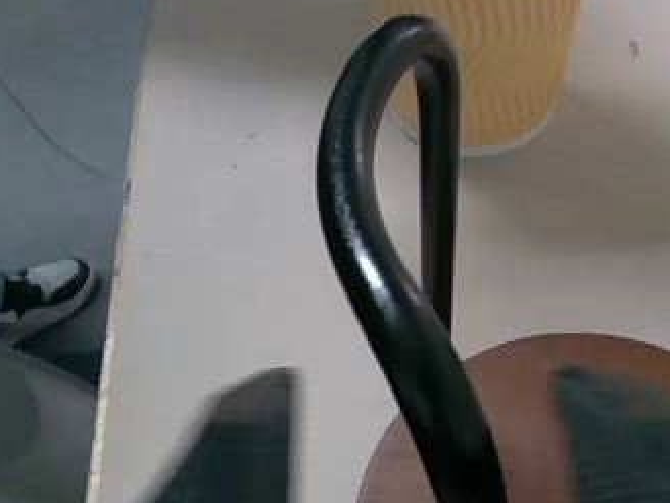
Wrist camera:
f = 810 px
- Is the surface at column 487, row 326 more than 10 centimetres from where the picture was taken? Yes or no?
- Yes.
